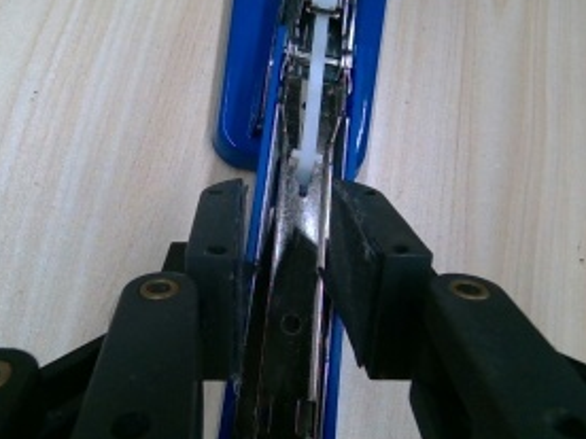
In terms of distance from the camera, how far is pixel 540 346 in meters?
0.063

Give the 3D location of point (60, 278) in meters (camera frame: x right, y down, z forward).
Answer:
(-0.067, 0.017, 0.128)

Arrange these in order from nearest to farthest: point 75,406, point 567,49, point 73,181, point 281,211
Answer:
point 75,406, point 281,211, point 73,181, point 567,49

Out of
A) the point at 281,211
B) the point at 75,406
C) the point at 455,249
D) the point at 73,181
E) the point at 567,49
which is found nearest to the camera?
the point at 75,406

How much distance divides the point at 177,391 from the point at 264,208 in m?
0.054

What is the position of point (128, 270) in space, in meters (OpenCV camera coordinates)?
(-0.049, 0.015, 0.133)

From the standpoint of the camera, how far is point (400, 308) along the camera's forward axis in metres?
0.078

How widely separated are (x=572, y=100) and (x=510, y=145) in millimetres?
38

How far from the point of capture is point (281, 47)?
13.0cm

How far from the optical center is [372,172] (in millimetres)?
160

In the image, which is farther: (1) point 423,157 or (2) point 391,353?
(1) point 423,157

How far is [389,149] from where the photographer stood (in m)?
0.165

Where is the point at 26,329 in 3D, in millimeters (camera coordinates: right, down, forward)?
(-74, 31, 122)

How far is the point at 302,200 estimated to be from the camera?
0.336 feet

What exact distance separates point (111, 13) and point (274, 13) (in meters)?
0.057

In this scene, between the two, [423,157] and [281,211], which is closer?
[281,211]

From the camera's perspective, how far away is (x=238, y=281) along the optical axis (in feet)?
0.259

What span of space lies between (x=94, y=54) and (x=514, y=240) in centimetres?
15.7

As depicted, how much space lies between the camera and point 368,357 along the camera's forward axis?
0.081m

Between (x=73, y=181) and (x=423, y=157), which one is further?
(x=423, y=157)

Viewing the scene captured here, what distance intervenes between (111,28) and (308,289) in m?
0.120

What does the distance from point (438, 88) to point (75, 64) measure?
0.130 metres

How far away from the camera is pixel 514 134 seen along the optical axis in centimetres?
17.9
